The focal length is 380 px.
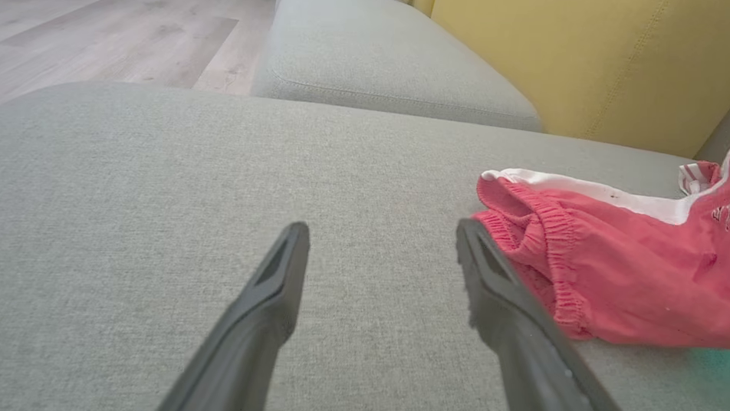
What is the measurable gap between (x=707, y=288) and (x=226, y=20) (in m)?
2.415

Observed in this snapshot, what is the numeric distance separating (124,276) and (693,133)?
36.84 inches

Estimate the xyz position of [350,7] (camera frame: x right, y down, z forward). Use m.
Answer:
(-0.042, -0.586, 1.094)

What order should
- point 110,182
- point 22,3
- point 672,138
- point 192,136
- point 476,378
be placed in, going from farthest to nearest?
point 22,3
point 672,138
point 192,136
point 110,182
point 476,378

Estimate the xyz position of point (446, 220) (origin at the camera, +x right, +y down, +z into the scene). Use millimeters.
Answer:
(64, 12, 291)

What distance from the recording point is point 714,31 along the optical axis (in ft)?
1.877

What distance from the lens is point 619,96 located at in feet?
2.117

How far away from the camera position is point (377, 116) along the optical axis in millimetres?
454

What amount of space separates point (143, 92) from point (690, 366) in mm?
540

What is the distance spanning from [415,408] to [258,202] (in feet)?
0.557

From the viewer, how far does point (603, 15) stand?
2.131 ft

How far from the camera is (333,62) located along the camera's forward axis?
2.193 ft

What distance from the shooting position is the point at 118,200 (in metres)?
0.253

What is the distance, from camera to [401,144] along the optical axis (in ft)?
1.267

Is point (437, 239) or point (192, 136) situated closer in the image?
point (437, 239)

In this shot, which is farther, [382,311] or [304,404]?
[382,311]

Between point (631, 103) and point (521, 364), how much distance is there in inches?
30.12

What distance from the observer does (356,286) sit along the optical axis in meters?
0.228

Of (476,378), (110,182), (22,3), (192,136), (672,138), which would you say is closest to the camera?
(476,378)

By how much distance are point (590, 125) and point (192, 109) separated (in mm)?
682

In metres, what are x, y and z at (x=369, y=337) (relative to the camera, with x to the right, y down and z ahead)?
(0.003, 0.072, 0.205)

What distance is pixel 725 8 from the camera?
1.821 ft

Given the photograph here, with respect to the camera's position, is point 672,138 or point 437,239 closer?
point 437,239
